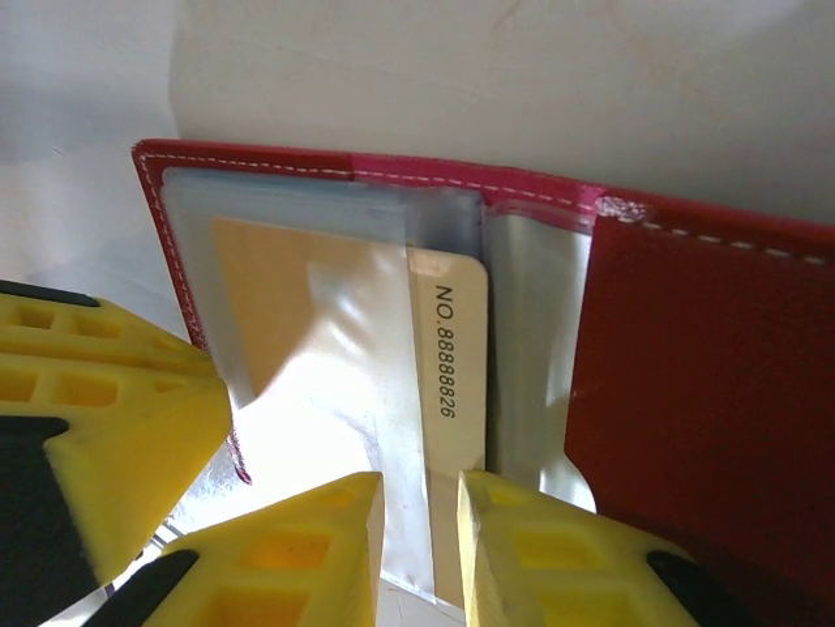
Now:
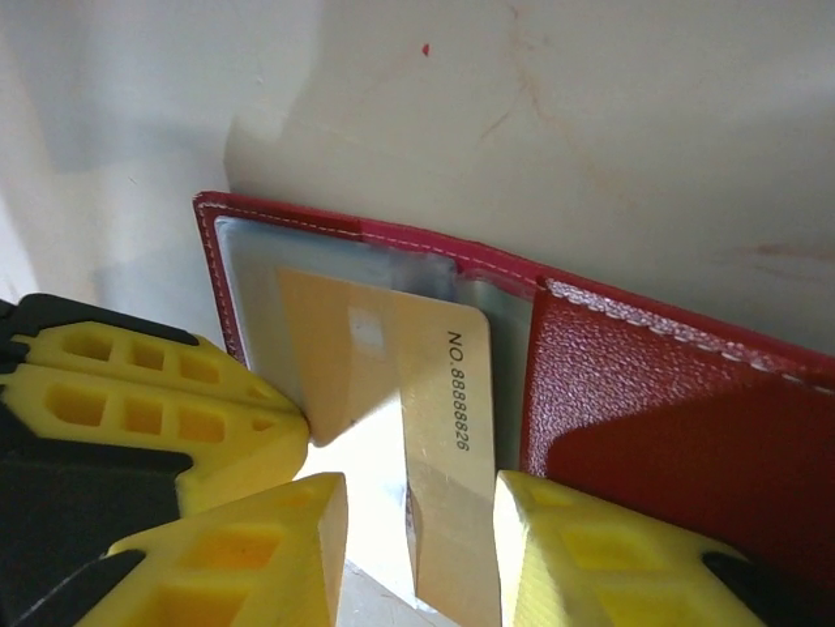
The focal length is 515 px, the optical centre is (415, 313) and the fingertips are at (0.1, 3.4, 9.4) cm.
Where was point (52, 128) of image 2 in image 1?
out of view
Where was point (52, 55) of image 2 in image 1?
out of view
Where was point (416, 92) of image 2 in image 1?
out of view
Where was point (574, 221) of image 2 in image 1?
[630, 123]
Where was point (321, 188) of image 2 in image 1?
[294, 122]
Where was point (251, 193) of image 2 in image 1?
[206, 137]
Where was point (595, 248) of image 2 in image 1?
[659, 155]
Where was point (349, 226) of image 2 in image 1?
[336, 164]
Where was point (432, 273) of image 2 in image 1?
[452, 211]
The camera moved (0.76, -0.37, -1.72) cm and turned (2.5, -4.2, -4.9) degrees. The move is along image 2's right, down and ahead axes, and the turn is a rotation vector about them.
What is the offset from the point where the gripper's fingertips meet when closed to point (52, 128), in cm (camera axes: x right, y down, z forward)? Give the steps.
Same point in image 1: out of view, so can't triangulate
Estimated depth: about 19.6 cm
Right of the camera: about -14.0 cm
Down from the camera: about -7.1 cm
From the fingertips = (right, down, depth) - fingertips = (-14.0, -7.1, 19.6) - (0.1, 3.4, 9.4) = (-14.1, -10.5, 10.2) cm
Between the fingers? no
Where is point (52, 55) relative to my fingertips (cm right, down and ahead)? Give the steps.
Same point in image 1: out of view, so can't triangulate
Estimated depth: about 17.0 cm
Right of the camera = (x - centre x) * depth / focal length = (52 - 415) * 17.0 / 515 = -12.0 cm
Down from the camera = (y - centre y) * depth / focal length = (55 - 313) * 17.0 / 515 = -8.5 cm
From the fingertips = (right, down, depth) - fingertips = (-12.0, -8.5, 17.0) - (0.1, 3.4, 9.4) = (-12.1, -11.9, 7.6) cm
Between the fingers? no
